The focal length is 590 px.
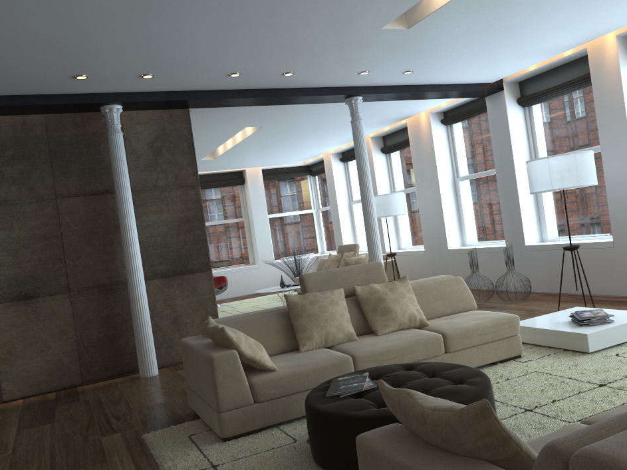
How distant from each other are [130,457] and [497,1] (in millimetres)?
4523

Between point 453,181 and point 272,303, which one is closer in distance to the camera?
point 453,181

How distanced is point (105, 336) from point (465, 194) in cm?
617

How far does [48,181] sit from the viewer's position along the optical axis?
6.25 metres

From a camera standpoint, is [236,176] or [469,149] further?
[236,176]

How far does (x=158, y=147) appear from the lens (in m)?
6.73

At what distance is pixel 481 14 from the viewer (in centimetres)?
526

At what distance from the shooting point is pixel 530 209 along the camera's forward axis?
8365mm

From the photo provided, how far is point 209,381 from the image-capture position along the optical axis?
3.86 m

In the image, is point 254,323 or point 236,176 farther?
point 236,176

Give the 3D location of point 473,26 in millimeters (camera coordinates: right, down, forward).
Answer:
(1515, -1976, 5574)

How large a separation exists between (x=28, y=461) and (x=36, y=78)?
3285mm

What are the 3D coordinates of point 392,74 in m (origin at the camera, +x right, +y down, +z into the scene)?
(0.94, -1.90, 6.99)

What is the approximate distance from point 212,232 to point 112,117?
800 centimetres

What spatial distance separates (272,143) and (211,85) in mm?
4471

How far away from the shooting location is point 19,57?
15.7 feet

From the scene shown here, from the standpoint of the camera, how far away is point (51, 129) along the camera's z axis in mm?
6291

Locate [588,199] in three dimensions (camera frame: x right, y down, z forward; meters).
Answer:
(3.58, -0.47, 7.63)

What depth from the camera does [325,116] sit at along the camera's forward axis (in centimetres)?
894

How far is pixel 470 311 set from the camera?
5.21 m

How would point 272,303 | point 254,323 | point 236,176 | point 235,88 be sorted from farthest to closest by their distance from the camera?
point 236,176 > point 272,303 > point 235,88 > point 254,323

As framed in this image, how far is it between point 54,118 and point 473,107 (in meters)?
6.14

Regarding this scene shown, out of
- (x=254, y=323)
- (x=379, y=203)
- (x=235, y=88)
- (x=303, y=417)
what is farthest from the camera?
(x=379, y=203)
